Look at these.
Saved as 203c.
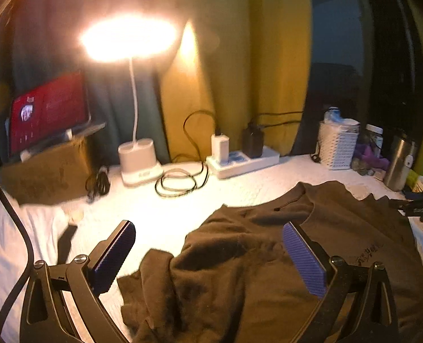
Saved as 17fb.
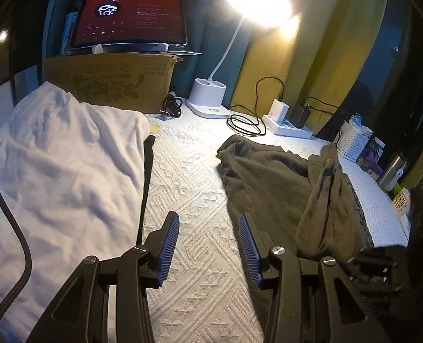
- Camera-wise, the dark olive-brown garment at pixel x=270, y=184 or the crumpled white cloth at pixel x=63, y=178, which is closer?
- The crumpled white cloth.
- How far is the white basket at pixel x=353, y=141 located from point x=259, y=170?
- 18.4in.
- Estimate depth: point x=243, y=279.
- 6.0in.
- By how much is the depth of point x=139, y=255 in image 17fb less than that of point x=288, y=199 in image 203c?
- 9.4in.
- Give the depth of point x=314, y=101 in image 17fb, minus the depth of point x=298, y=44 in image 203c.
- 7.4in.
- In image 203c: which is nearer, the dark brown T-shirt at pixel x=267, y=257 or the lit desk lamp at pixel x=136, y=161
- The dark brown T-shirt.
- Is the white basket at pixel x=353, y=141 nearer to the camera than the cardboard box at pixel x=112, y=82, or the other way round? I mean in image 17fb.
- The cardboard box.
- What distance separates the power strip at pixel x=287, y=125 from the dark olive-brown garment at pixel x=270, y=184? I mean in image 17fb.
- 11.6in.
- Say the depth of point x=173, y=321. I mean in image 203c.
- 4.6in.
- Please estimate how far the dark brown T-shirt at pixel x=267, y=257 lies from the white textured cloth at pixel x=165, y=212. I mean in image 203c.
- 7.4in.
